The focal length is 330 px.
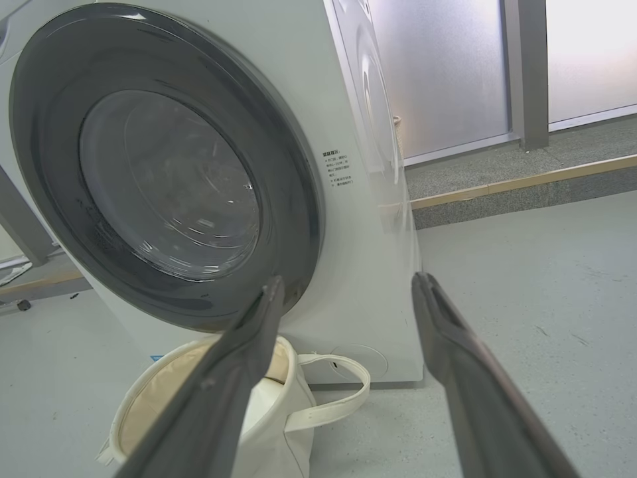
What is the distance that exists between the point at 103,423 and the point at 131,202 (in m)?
0.642

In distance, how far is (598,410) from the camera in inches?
18.44

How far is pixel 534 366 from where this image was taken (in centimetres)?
57.3

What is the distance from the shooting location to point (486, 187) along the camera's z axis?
1.006m

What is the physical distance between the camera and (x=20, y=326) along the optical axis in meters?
1.674

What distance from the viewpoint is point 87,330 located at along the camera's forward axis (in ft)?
4.496

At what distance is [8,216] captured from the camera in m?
1.936

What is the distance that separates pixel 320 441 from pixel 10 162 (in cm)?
71.0

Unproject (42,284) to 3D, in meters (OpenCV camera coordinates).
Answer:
(-1.490, 0.246, 1.842)

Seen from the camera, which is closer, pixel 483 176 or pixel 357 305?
pixel 357 305

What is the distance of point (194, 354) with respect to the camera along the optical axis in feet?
2.146

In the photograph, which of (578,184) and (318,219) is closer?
(318,219)

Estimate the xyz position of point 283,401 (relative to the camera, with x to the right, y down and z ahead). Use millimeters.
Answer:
(-48, 223, 451)

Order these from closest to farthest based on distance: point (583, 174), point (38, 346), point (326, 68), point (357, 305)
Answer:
point (326, 68)
point (357, 305)
point (583, 174)
point (38, 346)

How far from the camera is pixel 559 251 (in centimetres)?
80.6

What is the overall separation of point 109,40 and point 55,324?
161.5cm

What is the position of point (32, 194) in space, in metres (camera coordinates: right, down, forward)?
(-0.445, -0.069, 0.530)

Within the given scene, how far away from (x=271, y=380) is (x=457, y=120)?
1103 millimetres

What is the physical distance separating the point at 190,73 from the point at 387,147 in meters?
0.359

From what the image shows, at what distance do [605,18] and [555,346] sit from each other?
1.049 meters

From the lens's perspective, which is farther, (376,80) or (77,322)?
(77,322)

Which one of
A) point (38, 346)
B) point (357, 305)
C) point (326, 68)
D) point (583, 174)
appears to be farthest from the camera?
point (38, 346)

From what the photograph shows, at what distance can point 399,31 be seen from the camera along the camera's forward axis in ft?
3.544
